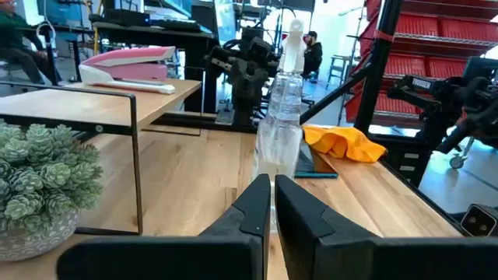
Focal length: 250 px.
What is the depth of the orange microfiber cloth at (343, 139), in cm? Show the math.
Real size ≈ 8.3 cm
Endpoints: (341, 157), (346, 127)
Size in pixels = √((346 - 341)² + (157 - 127)²) = 30 px
Distance from the camera = focal length × real size / size in pixels = 250 × 8.3 / 30 = 69.2 cm
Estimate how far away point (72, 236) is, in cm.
31.0
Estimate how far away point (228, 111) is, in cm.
83.8
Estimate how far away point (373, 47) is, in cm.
70.7
